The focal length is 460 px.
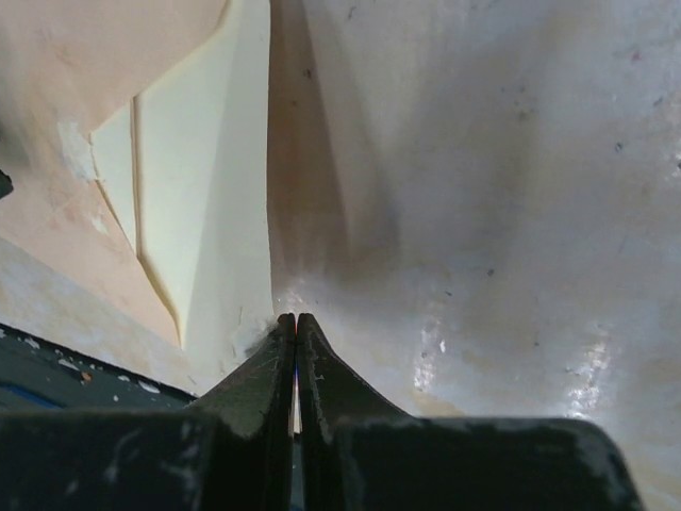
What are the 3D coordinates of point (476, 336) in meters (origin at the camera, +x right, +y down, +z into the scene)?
(0.041, 0.025, 0.142)

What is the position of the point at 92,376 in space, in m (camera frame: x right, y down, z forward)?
(-0.147, 0.071, 0.260)

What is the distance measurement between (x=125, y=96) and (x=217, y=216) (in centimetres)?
4.7

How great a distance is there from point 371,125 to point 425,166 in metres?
0.017

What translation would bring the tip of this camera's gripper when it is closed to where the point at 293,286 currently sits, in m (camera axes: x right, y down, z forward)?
(-0.003, -0.011, 0.011)

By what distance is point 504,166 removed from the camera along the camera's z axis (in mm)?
112

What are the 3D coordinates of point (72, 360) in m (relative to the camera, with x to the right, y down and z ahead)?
(-0.157, 0.062, 0.258)

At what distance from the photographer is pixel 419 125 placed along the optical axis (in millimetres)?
114

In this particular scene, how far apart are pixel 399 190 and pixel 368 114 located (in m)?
0.022

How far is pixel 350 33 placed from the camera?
10.8 cm

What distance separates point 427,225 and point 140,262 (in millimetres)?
120

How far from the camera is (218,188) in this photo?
14.6 centimetres

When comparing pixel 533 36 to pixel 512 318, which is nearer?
pixel 533 36

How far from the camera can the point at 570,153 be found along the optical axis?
105 mm

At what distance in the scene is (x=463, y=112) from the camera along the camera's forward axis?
0.356 ft

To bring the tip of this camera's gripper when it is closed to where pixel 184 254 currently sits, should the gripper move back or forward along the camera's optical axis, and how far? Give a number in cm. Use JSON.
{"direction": "forward", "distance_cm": 2.2}

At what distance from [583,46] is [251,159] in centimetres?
8.6

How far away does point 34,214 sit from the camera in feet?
0.640

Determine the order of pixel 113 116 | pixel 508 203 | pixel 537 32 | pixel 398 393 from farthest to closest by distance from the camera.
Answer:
pixel 398 393, pixel 113 116, pixel 508 203, pixel 537 32

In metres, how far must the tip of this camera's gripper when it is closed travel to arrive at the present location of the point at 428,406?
0.058

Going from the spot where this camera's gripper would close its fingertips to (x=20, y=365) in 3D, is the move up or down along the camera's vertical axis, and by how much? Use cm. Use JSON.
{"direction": "down", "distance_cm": 5.3}

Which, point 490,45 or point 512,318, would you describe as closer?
point 490,45

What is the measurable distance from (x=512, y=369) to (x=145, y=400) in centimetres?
19.8

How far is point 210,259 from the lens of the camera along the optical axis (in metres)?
0.166

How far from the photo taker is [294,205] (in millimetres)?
141

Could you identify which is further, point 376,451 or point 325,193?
point 325,193

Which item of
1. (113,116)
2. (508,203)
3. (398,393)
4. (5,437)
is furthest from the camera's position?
(398,393)
